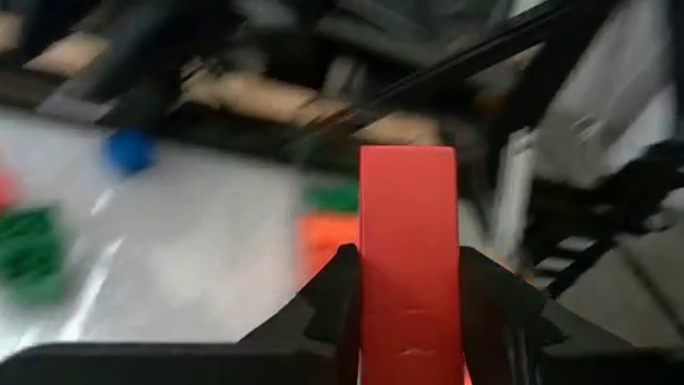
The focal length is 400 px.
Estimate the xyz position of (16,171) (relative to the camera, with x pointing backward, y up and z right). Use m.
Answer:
(-0.329, 0.017, -0.260)

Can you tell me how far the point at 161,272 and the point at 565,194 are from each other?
1.622 ft

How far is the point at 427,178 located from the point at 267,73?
20.06 inches

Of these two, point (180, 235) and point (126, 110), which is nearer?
point (180, 235)

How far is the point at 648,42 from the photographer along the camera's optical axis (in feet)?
8.86

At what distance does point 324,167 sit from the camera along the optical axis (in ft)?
1.34

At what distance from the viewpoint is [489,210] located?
43.3 centimetres

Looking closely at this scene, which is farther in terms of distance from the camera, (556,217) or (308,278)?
(556,217)

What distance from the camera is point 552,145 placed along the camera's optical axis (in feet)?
9.02

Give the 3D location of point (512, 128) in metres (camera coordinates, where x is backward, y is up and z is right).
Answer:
(-0.411, 0.067, 0.179)

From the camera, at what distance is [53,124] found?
379 millimetres

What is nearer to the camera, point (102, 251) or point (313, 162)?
point (102, 251)

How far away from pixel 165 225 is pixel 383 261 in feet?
0.92

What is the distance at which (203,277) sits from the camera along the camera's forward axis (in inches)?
11.94

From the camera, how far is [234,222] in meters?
0.35

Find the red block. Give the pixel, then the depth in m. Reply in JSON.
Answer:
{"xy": [407, 218], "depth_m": 0.099}

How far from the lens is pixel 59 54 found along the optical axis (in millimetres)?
447

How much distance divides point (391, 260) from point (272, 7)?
0.17 metres
